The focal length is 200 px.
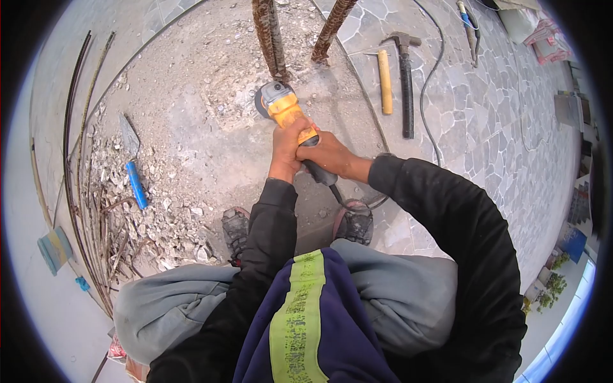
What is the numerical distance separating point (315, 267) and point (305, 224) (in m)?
0.293

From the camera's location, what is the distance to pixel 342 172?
362mm

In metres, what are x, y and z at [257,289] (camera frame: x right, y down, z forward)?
(-0.073, 0.150, 0.273)

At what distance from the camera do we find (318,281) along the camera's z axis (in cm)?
23.6

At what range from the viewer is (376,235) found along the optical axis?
557 mm

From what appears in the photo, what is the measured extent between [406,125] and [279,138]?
1.085ft

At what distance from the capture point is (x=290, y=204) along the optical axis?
0.377 metres

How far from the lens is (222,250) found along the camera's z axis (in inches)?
23.04

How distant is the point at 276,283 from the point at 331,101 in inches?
16.91

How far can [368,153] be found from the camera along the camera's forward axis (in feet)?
1.651

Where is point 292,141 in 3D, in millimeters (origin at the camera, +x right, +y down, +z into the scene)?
(-24, -96, 366)

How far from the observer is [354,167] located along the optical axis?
346 mm

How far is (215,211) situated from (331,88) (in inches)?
18.42

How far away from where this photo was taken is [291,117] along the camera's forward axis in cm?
37.6

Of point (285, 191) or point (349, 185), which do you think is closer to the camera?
point (285, 191)

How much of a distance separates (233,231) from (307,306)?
39.9cm

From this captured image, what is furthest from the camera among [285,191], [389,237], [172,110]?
[389,237]

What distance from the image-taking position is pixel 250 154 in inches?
19.56

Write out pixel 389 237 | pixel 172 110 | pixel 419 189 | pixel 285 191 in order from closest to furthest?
pixel 419 189
pixel 285 191
pixel 172 110
pixel 389 237

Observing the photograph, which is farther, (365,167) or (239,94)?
(239,94)

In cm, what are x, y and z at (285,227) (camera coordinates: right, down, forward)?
(-3.6, 6.3, 35.3)

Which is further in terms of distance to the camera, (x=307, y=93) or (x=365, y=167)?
(x=307, y=93)

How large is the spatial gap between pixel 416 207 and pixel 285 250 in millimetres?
236
